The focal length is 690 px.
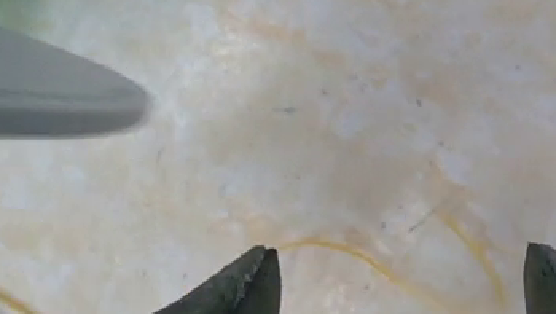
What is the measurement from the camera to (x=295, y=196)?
1.129ft

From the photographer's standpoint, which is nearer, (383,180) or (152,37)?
(383,180)

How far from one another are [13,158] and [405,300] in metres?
0.224

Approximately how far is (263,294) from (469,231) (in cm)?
20.1

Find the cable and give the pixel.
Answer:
(349, 249)

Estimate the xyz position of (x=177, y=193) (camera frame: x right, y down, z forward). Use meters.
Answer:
(-0.048, 0.019, 0.366)

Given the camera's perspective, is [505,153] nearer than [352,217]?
Yes

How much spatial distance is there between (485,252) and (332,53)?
122 mm

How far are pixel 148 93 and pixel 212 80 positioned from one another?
35mm

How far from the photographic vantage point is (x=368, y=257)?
12.95 inches

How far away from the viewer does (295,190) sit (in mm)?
344

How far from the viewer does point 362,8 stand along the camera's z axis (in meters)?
0.338

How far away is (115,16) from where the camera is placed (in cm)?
38.6

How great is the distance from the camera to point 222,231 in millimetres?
356

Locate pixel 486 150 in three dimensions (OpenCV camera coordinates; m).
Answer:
(0.098, -0.003, 0.312)

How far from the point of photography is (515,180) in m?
0.306

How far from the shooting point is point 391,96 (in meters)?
0.330

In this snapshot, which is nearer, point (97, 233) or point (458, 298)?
point (458, 298)
